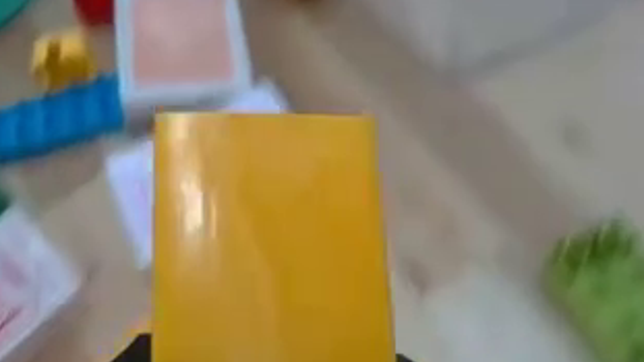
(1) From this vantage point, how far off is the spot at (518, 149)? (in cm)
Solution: 33.2 cm
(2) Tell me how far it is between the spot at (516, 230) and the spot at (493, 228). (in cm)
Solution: 0.9 cm
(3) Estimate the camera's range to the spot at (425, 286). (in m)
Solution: 0.300 m
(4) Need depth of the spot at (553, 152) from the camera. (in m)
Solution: 0.329 m
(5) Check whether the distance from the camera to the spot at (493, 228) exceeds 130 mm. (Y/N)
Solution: Y
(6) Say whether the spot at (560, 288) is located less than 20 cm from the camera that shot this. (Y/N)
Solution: N
